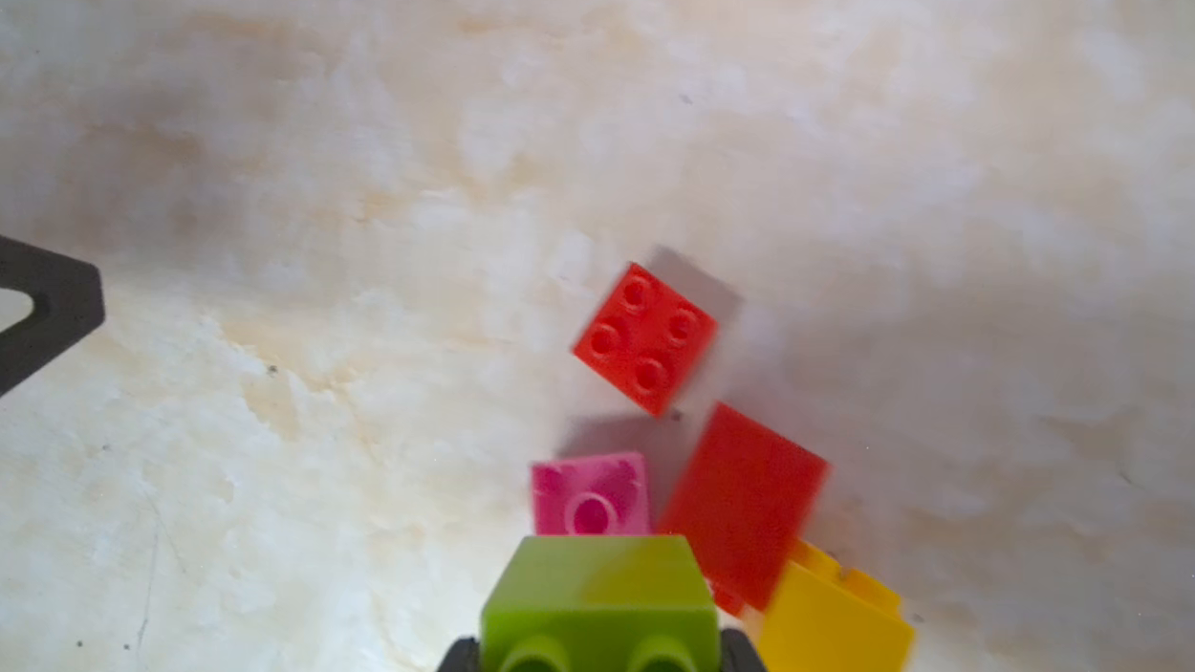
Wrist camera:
**Question:** I need the width of the small red lego brick seen at 647,336. In inches, please.
**Answer:** 1.2

**Question:** Please identify which of the small red lego brick seen at 647,336 and the yellow brick seen at 832,638 is nearest the camera.
**Answer:** yellow brick

**Question:** I want to know how far the pink brick seen at 590,494 is from the camera. In inches, please.
**Answer:** 7.0

